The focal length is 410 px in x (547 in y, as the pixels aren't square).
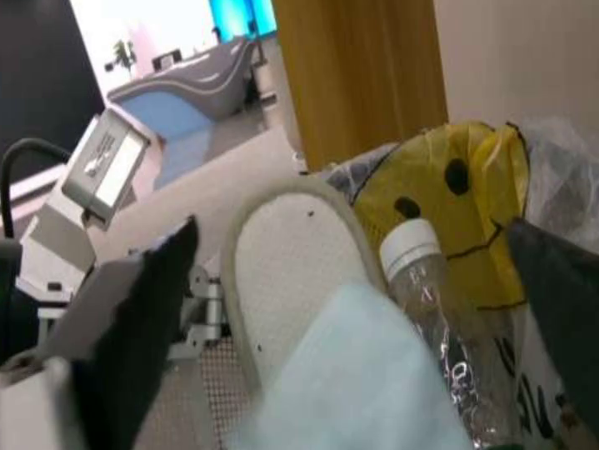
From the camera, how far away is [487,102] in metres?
1.007

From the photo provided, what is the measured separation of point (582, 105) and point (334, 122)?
25.78 inches

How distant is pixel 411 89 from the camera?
2.276 ft

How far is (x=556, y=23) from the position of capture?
84.6 centimetres

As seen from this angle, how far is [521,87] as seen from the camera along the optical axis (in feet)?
3.083

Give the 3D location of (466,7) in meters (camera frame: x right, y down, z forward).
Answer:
(0.409, -0.400, 0.972)

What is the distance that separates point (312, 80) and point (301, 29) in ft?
0.162

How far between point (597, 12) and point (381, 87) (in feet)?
1.736

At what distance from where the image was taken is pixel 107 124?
0.190m

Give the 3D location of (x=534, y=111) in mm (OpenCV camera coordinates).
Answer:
(559, -203, 929)

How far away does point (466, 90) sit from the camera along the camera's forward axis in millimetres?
1038

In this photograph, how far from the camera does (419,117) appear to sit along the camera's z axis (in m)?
0.716

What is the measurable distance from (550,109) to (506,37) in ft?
0.534

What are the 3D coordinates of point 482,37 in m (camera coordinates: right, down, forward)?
(0.448, -0.343, 0.966)

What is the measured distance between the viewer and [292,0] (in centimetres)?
51.3

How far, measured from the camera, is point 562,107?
0.886m
